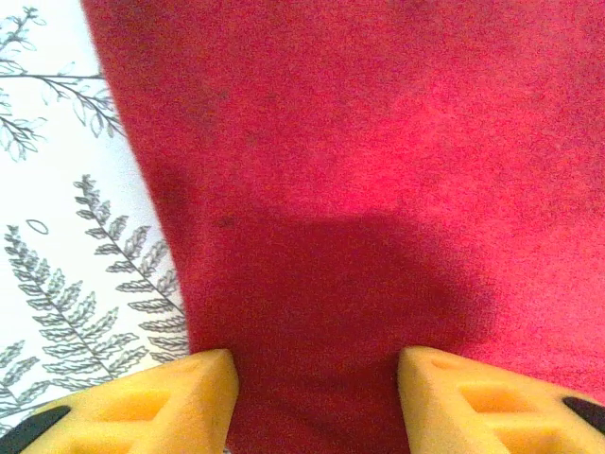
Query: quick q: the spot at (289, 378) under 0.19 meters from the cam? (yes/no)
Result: Yes.
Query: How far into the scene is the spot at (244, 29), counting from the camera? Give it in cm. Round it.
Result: Its depth is about 9 centimeters.
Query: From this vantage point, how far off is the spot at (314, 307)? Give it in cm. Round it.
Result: Depth: 9 centimeters.
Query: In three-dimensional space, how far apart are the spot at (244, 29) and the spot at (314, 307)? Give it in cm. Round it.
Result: Around 7 centimeters, point to point.
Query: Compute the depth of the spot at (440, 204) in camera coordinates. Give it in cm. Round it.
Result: I'd say 10 centimeters.
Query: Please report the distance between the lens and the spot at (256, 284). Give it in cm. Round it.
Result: That's 9 centimeters.
